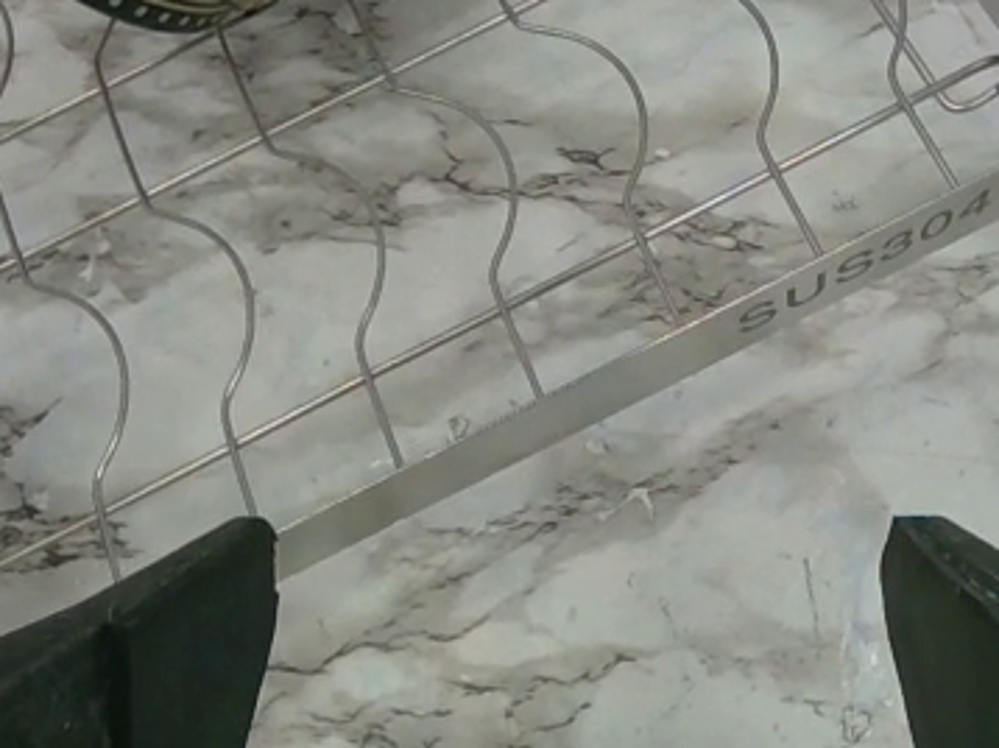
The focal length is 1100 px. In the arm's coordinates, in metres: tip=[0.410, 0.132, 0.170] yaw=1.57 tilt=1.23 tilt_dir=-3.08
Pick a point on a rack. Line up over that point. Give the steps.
Rack: at (101, 291)
Where the gripper would land: (693, 664)
Error right in the picture: about -0.185 m
Error up in the picture: about 0.121 m
Picture right, in the arm's axes = (cos(yaw), sin(yaw)) = (cos(1.57), sin(1.57)) = (0.001, 1.000)
Picture up, in the arm's axes = (-sin(yaw), cos(yaw)) = (-1.000, 0.001)
Move = error right * picture right + error up * picture up = -0.185 * (0.001, 1.000) + 0.121 * (-1.000, 0.001) = (-0.121, -0.185) m
New position = tip + move = (0.410, 0.132) + (-0.121, -0.185) = (0.289, -0.053) m
Distance to move = sqrt((-0.121)^2 + (-0.185)^2) = 0.221 m
Lined up already (within 0.02 m)? 0.221 >= 0.02, so no
